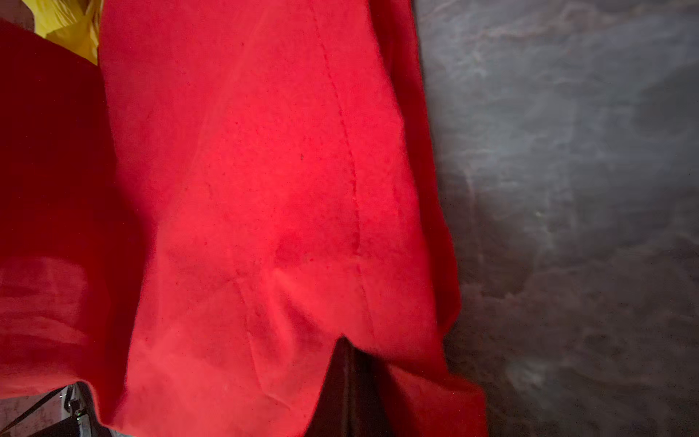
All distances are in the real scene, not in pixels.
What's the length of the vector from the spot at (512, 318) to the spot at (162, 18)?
About 9 in.
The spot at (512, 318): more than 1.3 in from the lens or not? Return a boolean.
true
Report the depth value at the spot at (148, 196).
Its depth is about 7 in.
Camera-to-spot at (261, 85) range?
Roughly 4 in from the viewpoint.
